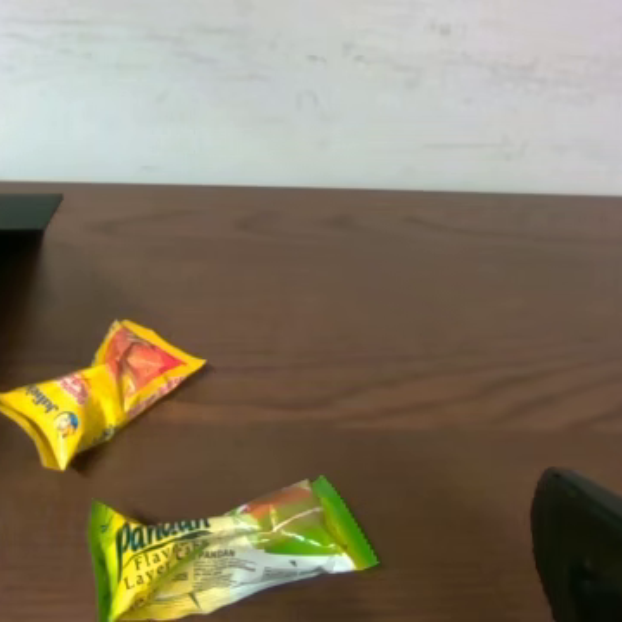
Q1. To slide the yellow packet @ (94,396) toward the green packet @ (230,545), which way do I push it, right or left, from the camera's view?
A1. right

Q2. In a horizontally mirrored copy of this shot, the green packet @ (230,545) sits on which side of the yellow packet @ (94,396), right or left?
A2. left

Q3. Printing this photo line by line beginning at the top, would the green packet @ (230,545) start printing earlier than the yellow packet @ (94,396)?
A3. no

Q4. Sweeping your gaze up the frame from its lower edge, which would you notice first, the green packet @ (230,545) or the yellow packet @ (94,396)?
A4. the green packet

